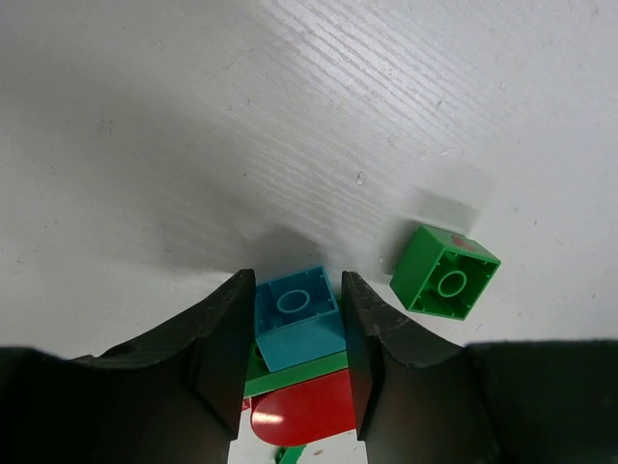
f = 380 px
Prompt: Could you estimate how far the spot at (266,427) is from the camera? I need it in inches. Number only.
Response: 6.1

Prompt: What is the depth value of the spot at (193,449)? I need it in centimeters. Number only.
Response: 7.6

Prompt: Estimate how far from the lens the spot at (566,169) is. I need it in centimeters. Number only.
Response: 16.9

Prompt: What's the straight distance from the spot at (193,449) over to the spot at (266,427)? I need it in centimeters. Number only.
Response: 8.6

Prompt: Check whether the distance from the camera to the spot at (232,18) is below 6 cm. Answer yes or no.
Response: no

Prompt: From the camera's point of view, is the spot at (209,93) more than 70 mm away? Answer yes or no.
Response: yes

